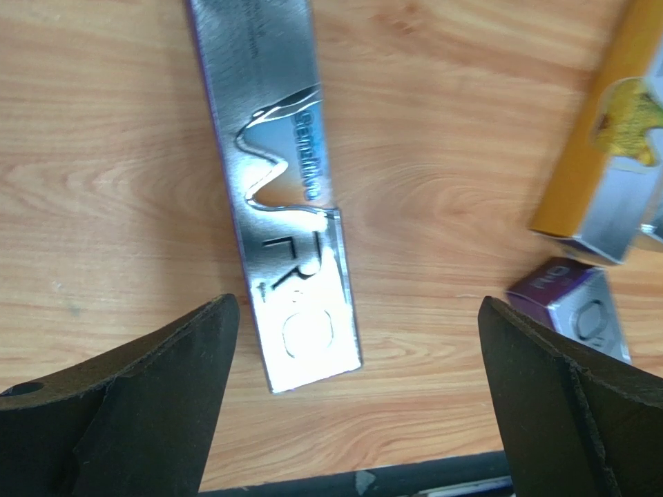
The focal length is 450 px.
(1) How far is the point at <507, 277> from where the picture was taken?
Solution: 29.3 centimeters
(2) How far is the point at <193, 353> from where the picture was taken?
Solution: 11.0 centimeters
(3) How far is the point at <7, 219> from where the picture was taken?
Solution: 20.6 centimeters
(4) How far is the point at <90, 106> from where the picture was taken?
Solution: 20.8 centimeters
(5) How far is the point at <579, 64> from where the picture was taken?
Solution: 28.1 centimeters
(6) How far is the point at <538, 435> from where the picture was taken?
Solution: 9.8 centimeters
